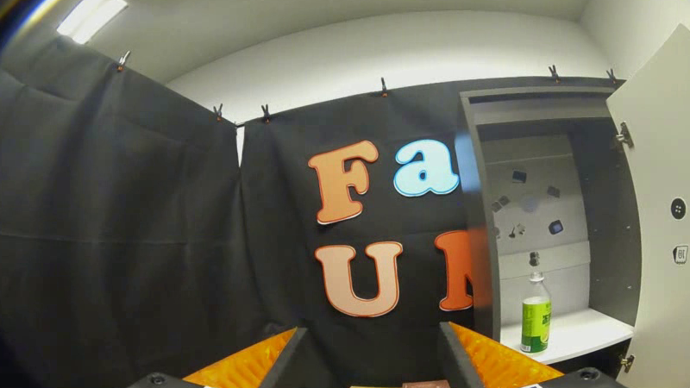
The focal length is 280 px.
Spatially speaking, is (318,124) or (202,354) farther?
(318,124)

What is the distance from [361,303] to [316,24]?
2218mm

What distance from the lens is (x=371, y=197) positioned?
102.4cm

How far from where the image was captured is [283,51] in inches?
72.27

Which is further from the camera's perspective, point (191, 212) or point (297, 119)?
point (297, 119)

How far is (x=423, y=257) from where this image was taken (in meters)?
0.898

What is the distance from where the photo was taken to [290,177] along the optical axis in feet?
3.788

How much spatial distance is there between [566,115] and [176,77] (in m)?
3.134

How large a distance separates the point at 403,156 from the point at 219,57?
2211mm

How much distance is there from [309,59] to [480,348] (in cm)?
202.8

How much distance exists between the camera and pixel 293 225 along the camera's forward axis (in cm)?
112.4

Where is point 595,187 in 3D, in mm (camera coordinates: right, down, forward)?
(667, -30, 514)

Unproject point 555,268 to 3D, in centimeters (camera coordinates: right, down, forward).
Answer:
(59.8, 23.9, 59.2)

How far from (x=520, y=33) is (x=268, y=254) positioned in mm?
2268

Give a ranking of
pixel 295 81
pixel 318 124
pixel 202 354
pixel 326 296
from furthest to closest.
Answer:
pixel 295 81 → pixel 318 124 → pixel 326 296 → pixel 202 354

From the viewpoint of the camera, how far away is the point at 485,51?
1398mm

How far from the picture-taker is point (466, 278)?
809 millimetres

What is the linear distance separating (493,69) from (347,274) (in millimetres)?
1555

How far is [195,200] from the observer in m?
0.919

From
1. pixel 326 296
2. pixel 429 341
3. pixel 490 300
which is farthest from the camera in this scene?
pixel 326 296

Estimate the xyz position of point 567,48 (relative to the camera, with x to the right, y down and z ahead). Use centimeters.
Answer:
(153.9, -123.5, 122.3)

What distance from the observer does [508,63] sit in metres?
1.339

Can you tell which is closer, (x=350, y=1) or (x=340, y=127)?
(x=340, y=127)
